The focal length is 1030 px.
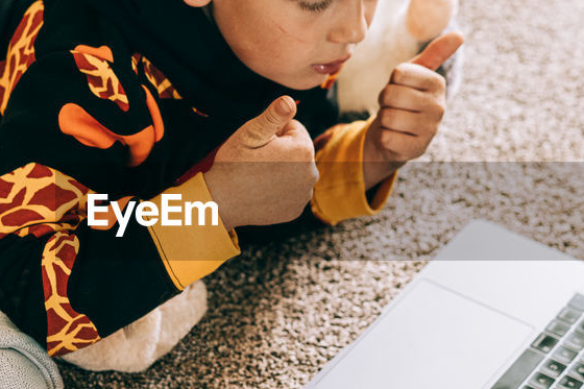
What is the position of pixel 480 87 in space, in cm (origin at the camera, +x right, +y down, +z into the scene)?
(20, -11, 110)

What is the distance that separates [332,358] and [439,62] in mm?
263

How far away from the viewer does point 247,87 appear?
0.81m

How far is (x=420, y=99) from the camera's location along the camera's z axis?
2.69ft

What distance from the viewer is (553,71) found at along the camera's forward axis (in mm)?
1126

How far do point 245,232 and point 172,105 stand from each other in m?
0.15

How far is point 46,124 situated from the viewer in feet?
2.37

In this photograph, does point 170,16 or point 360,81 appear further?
point 360,81

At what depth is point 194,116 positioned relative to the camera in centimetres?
82

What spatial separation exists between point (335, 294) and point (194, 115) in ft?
0.64

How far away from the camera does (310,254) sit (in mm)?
910

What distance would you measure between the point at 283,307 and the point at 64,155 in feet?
0.78

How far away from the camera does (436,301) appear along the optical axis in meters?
0.83

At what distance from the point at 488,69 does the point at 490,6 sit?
0.12 metres

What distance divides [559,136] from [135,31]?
1.61 ft

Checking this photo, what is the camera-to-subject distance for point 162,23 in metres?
0.75

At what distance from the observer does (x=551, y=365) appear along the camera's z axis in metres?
0.78

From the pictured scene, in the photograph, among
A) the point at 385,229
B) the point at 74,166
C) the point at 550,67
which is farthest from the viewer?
the point at 550,67

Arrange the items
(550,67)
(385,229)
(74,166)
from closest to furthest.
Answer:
1. (74,166)
2. (385,229)
3. (550,67)

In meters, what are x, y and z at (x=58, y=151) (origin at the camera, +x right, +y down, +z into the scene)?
(-0.17, -0.03, 0.73)

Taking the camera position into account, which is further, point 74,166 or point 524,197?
point 524,197

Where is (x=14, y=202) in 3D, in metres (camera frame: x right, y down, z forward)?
(-0.20, 0.01, 0.73)
